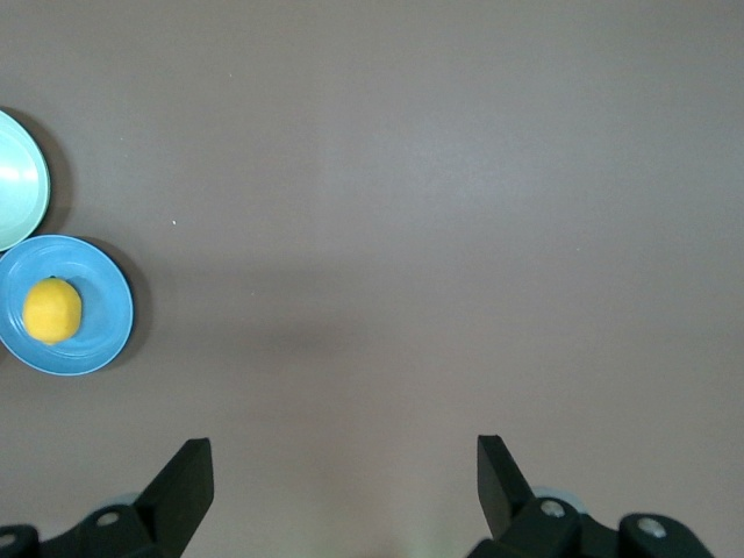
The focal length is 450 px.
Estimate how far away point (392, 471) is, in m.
0.677
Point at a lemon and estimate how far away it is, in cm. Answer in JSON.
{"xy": [52, 310], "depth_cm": 57.9}
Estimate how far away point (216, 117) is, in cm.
59.4
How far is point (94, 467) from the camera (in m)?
0.681
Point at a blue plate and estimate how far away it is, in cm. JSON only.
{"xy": [107, 316], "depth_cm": 63.0}
